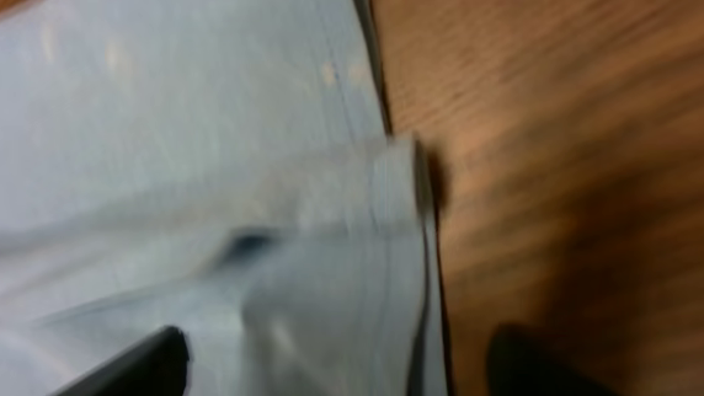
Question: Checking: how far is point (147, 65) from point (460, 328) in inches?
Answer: 5.2in.

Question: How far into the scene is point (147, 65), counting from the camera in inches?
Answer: 5.4in.

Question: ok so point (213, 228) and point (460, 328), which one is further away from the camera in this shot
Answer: Point (213, 228).

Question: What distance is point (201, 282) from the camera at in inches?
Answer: 5.2in.

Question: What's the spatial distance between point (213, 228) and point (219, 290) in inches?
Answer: 0.8in.

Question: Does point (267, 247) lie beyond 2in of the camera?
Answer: Yes.

